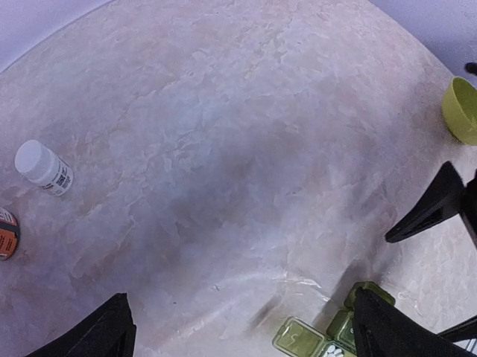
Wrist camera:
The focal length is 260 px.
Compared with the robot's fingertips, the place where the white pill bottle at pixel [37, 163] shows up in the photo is higher.
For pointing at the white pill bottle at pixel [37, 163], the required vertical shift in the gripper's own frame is up.
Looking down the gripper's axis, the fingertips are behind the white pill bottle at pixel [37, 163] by 89 millimeters.
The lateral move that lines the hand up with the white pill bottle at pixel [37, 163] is 156 millimeters to the left.
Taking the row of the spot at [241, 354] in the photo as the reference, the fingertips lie above it.
